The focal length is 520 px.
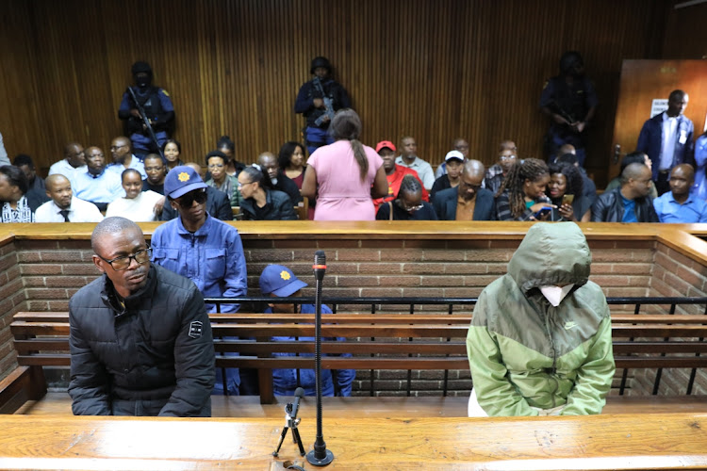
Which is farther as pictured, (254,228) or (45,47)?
(45,47)

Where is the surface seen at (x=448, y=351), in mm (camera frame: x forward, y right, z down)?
(2701, 494, 607)

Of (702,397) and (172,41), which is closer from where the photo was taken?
(702,397)

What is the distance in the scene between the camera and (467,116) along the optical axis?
26.9 ft

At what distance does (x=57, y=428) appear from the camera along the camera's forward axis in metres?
1.36

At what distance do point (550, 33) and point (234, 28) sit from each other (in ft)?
15.6

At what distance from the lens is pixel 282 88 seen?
26.3 feet

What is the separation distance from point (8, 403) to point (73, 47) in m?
6.76

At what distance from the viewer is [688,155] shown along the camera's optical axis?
660 cm

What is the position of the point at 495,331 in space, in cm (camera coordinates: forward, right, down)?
(182, 50, 34)

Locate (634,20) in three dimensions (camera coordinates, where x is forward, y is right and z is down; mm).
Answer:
(7711, 4190, -3207)

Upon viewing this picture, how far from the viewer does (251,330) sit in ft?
8.50

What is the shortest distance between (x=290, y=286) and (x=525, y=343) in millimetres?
1545

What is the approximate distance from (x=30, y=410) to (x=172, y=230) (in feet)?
3.84

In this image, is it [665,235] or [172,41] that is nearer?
[665,235]

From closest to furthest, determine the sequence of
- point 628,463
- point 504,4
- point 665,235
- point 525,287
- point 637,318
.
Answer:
point 628,463
point 525,287
point 637,318
point 665,235
point 504,4

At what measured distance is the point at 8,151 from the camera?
286 inches

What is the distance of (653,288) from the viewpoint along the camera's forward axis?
334cm

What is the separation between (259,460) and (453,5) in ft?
25.5

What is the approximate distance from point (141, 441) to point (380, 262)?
2.15 m

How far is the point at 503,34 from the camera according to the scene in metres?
7.83

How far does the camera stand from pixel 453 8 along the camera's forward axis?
7.71 meters

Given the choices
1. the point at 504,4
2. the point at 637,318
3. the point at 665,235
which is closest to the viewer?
the point at 637,318
